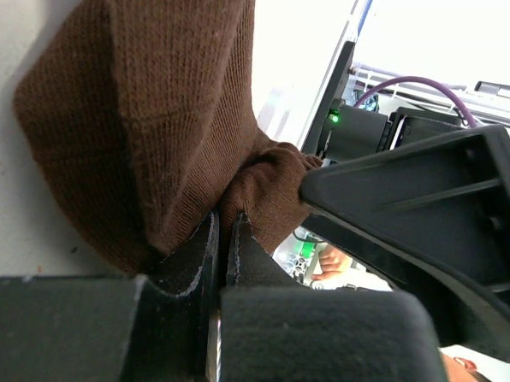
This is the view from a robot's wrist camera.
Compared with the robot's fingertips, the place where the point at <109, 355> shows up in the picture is lower.
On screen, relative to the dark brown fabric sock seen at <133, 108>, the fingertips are lower.
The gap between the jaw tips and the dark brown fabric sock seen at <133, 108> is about 94 millimeters.
